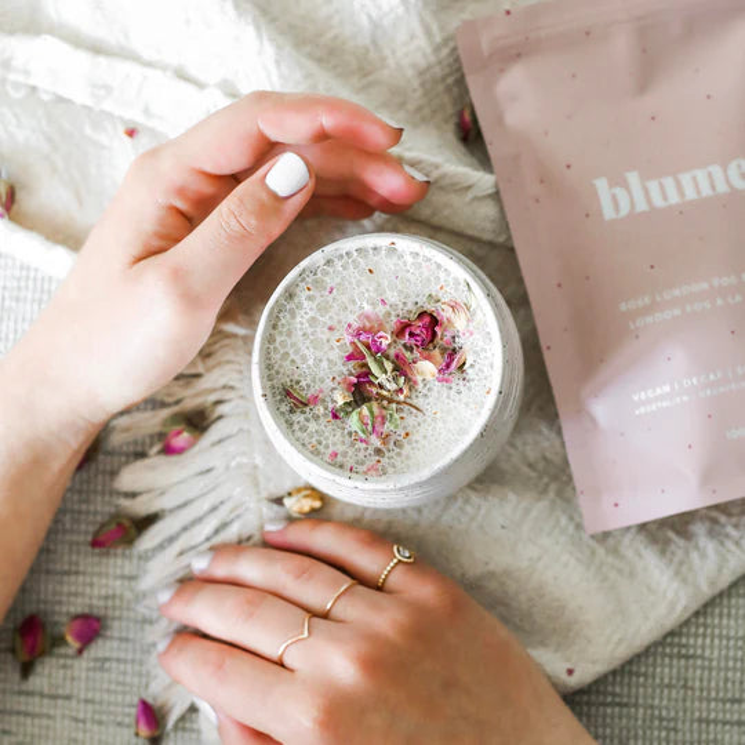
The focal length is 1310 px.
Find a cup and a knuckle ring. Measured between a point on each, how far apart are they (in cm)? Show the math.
Cup: at (464, 451), depth ≈ 41.3 cm
Knuckle ring: at (295, 638), depth ≈ 46.0 cm
Difference across the image ≈ 8.8 cm
Depth difference = 46.0 − 41.3 = 4.7 cm
Straight-line distance = √(difference across the image² + depth difference²) = √(8.8² + 4.7²) = 10.0 cm
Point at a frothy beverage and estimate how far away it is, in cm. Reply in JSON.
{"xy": [378, 359], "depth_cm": 42.6}
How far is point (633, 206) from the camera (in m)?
0.47
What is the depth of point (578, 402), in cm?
47.5
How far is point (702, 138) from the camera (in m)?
0.47
